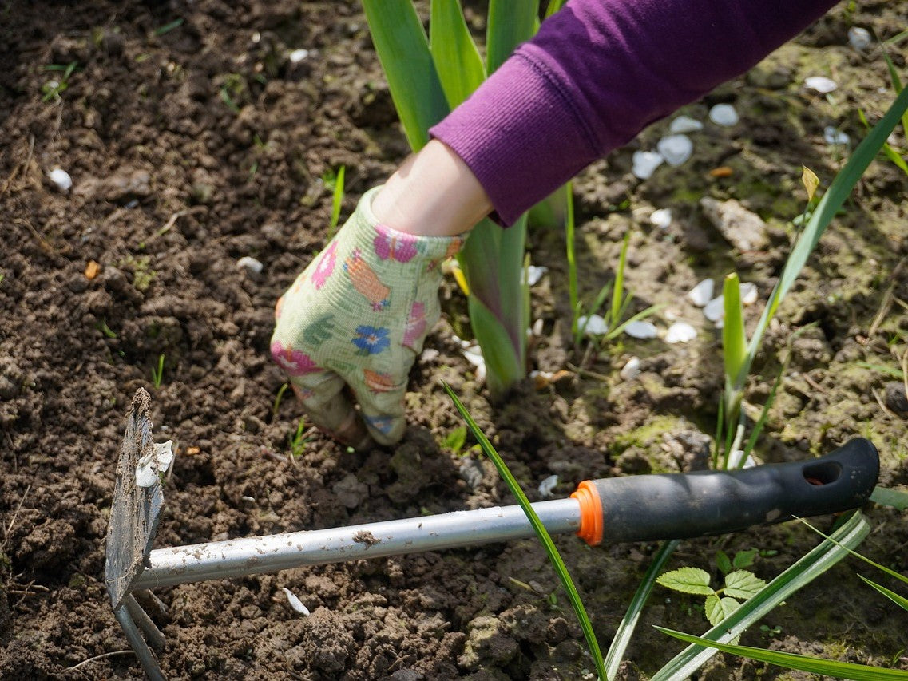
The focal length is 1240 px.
I'm curious how wide the black rubber grip located at [735, 495] is.
(1) 10.9 centimetres (2) 2.7 centimetres (3) 5.4 centimetres
(2) 2.7 centimetres

Need to know how long the black rubber grip located at [735, 495] is before moving on.
(1) 19.0 centimetres (2) 8.8 centimetres (3) 12.9 centimetres
(3) 12.9 centimetres

Please tell me the depth of the hoe blade located at [132, 508] as seen from the camera.
(1) 27.0 centimetres (2) 105.4 centimetres (3) 13.7 centimetres (4) 53.4 centimetres
(4) 53.4 centimetres

Please, the length of the hoe metal shaft located at [351, 542]?
(1) 9.3 centimetres (2) 4.4 centimetres (3) 19.5 centimetres
(3) 19.5 centimetres

